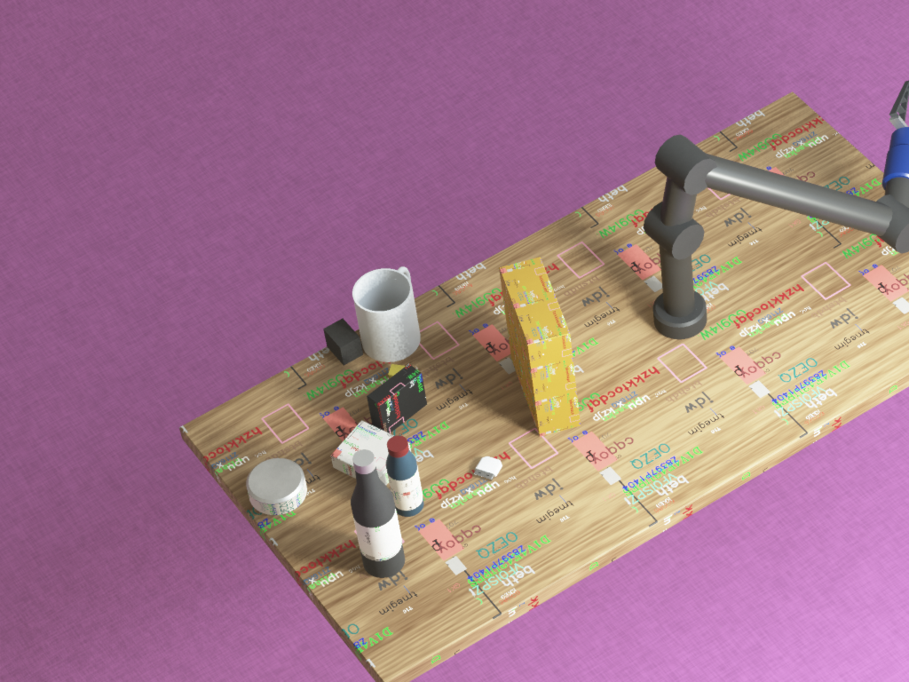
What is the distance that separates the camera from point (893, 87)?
235.73 inches

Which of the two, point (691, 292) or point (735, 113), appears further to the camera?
point (735, 113)

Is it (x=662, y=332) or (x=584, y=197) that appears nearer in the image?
(x=662, y=332)

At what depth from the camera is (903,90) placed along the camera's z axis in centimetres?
455.1

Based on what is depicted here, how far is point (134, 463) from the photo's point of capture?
555.0 centimetres

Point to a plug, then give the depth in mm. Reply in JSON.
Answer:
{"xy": [487, 468], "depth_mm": 4390}

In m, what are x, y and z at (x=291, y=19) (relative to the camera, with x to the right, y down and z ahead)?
(-0.338, -0.668, 6.307)

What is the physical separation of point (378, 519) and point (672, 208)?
0.624 m

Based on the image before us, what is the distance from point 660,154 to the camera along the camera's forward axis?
14.181ft

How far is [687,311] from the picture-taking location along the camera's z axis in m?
4.504

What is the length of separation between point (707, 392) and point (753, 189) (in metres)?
0.317

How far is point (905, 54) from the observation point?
6045mm

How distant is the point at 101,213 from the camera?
19.641ft

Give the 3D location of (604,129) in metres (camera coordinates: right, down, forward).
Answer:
(0.295, -0.417, 5.995)

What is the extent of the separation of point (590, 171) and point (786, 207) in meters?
1.569

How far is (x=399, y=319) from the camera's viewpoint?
4497 millimetres

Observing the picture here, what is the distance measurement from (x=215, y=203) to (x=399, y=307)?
155.7cm

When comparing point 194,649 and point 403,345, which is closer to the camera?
point 403,345

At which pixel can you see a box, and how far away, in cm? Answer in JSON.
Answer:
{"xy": [540, 346], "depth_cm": 428.9}
